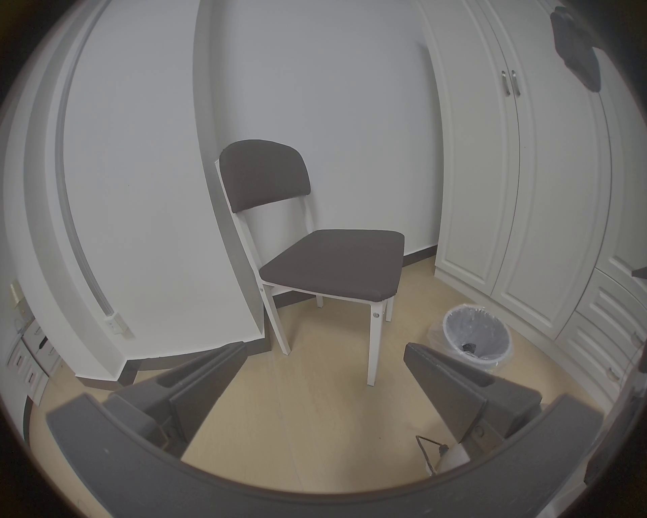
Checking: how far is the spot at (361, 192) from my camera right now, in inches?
34.4 inches.
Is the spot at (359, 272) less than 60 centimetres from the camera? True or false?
True.
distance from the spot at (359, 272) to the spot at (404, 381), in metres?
0.474 metres.
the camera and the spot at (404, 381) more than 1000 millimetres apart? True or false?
False.
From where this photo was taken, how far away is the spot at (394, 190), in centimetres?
92.8 centimetres.
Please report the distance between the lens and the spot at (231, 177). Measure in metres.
0.385 metres.
